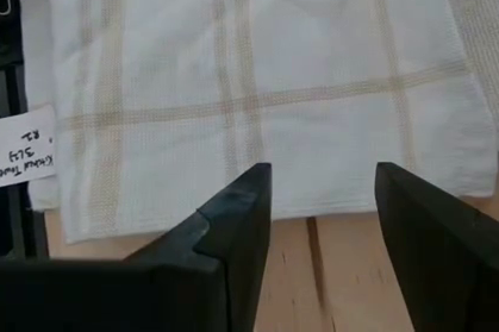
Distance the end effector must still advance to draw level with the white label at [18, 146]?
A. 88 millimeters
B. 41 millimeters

A. 88 millimeters

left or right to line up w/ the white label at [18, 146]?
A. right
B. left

B. left

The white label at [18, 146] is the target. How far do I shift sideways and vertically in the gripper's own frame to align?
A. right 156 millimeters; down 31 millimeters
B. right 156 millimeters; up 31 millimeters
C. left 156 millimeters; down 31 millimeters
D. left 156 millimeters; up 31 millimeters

C. left 156 millimeters; down 31 millimeters

